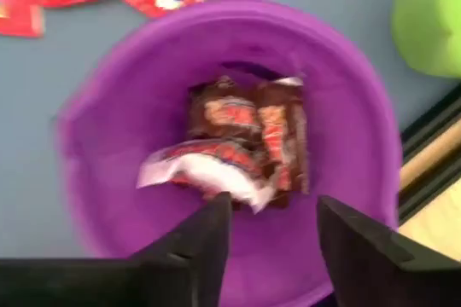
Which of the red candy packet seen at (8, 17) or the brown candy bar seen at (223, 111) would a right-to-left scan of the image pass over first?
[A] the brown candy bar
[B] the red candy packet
A
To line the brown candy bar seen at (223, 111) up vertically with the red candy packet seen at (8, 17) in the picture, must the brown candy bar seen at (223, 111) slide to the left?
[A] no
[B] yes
B
